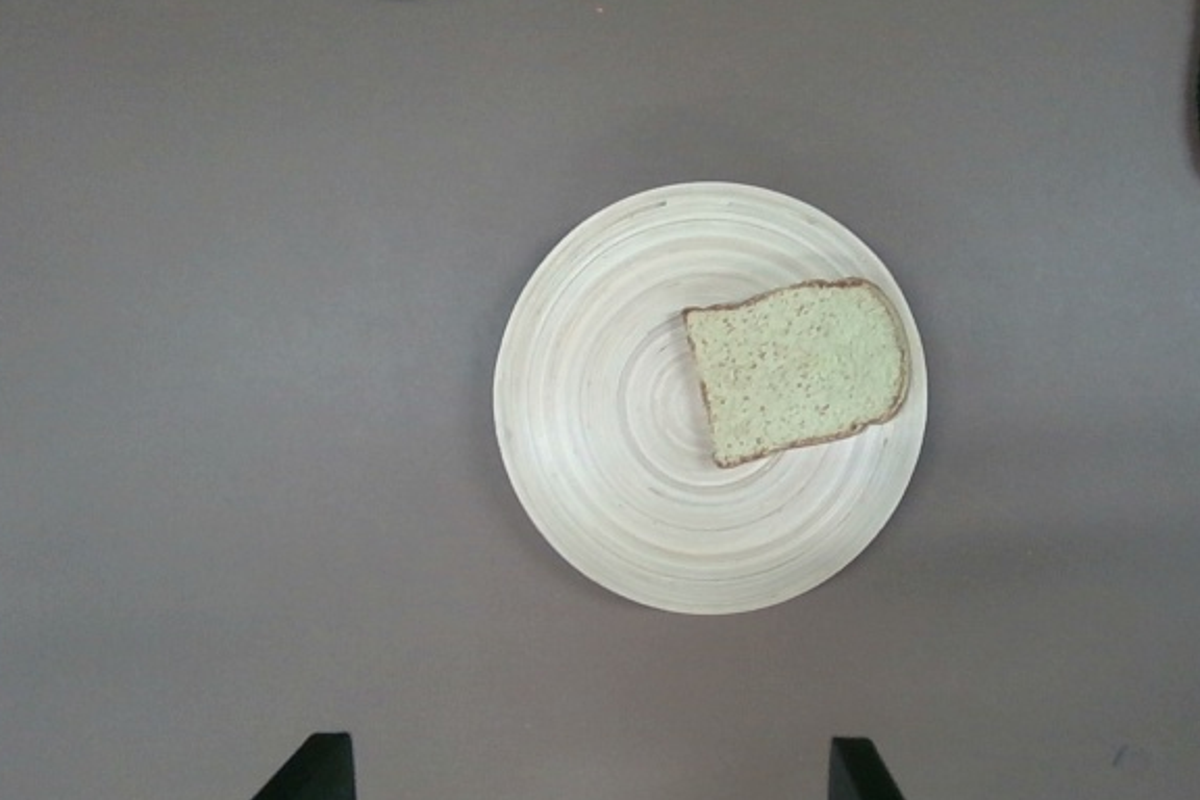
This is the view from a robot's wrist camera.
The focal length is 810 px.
(1) Tell me which is smaller in real life, the plate at (596, 392) or the bread.
Solution: The bread
(2) Going by the photo, to move the bread to where the plate at (596, 392) is, would you go right or left?
Solution: Left
